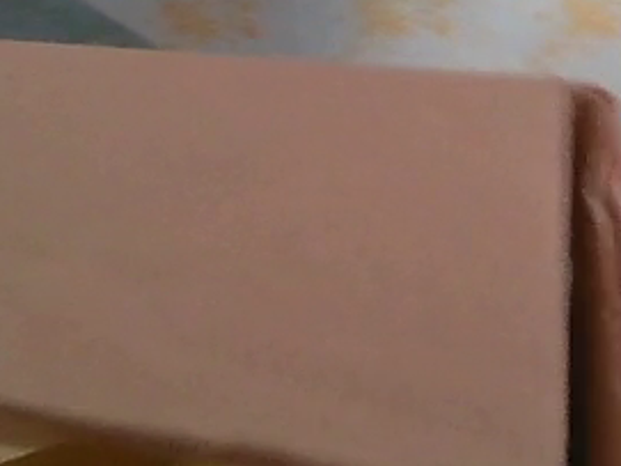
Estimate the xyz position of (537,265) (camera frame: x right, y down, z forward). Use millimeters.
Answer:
(26, 4, 101)

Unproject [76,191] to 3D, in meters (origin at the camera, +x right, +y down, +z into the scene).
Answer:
(-0.027, -0.005, 0.108)

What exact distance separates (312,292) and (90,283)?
0.078 ft

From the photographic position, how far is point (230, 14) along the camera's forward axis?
42.2 cm

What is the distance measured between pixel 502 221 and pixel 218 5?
33.9 cm

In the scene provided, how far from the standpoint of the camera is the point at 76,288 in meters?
0.100

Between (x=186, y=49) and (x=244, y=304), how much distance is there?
0.360 meters

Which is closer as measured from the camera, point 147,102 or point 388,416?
point 388,416

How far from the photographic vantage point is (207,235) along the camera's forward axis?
0.104 meters

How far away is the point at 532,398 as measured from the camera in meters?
0.092

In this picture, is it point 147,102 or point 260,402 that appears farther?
point 147,102

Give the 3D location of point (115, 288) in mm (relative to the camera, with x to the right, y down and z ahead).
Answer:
(-20, 5, 100)

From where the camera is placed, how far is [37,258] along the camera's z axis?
103 millimetres

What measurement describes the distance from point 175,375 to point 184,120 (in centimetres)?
3.5

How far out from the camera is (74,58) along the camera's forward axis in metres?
0.123

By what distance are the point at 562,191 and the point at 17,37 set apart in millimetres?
339

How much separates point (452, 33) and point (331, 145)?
31.3 cm

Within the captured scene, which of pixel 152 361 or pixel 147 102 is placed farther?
pixel 147 102

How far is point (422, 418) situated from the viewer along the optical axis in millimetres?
91

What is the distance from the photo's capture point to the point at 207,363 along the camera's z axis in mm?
95

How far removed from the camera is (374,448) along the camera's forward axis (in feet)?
0.296
